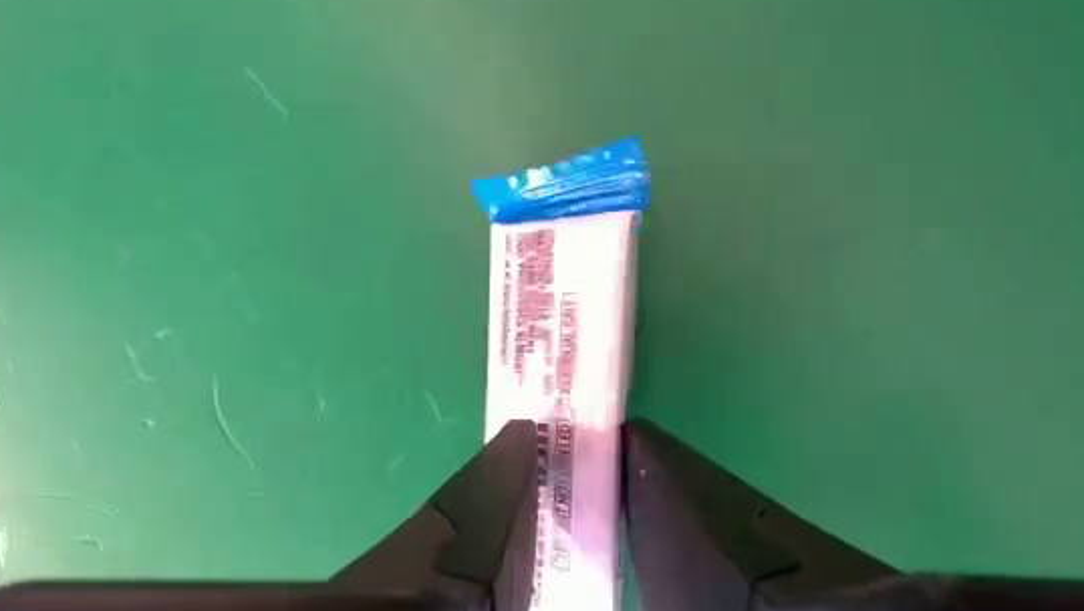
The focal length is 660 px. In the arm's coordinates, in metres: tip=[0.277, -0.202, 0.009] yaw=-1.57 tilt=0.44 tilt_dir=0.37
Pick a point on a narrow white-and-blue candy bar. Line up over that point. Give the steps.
Narrow white-and-blue candy bar: at (563, 353)
Where the gripper would land: (586, 452)
Error right in the picture ~ -0.003 m
Error up in the picture ~ 0.016 m
Picture right, in the arm's axes = (cos(yaw), sin(yaw)) = (cos(-1.57), sin(-1.57)) = (0.001, -1.000)
Picture up, in the arm's axes = (-sin(yaw), cos(yaw)) = (1.000, 0.001)
Move = error right * picture right + error up * picture up = -0.003 * (0.001, -1.000) + 0.016 * (1.000, 0.001) = (0.016, 0.003) m
Target = tip + move = (0.277, -0.202) + (0.016, 0.003) = (0.293, -0.199) m
Distance to move = sqrt(0.016**2 + 0.003**2) = 0.016 m
Already lined up (within 0.02 m)? 0.016 < 0.02, so yes
